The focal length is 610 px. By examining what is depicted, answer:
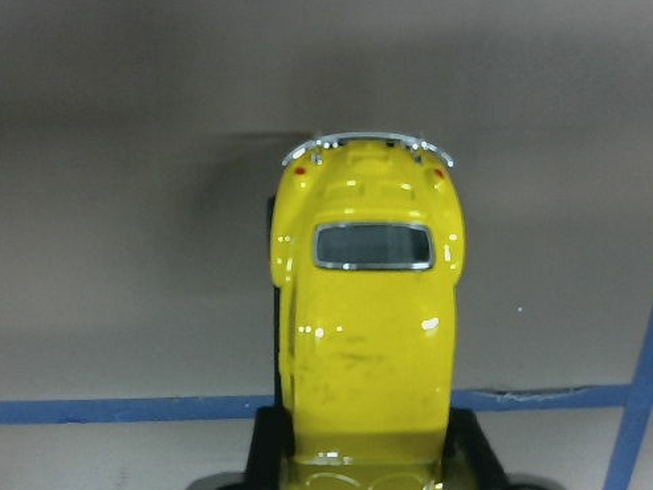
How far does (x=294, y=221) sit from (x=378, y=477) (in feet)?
0.204

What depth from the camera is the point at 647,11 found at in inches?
6.26

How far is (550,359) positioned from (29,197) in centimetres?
17.4

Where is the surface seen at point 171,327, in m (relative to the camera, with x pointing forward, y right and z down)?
(0.197, -0.050, 0.026)

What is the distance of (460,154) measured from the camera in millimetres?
175

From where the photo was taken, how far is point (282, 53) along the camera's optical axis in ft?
0.519

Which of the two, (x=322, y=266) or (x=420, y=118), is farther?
(x=420, y=118)

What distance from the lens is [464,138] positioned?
17.2 centimetres

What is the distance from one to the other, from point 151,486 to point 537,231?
0.165m

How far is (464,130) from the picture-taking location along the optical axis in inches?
6.75

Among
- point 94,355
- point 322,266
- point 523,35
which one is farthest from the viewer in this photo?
point 94,355

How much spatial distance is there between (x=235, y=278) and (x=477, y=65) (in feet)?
0.307

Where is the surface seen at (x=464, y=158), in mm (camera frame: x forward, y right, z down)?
(175, 39, -25)

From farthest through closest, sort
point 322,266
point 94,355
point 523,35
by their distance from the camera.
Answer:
1. point 94,355
2. point 523,35
3. point 322,266

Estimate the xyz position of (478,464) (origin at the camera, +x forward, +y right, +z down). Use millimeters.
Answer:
(130, 32, 46)

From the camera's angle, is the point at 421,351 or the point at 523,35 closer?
the point at 421,351

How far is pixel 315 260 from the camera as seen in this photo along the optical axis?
0.135m

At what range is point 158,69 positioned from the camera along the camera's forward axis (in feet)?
0.518

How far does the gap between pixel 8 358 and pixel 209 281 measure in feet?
0.238

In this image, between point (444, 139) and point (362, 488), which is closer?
point (362, 488)

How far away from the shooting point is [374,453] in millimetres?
143

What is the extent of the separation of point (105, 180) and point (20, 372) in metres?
0.077

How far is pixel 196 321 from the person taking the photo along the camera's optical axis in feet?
0.644
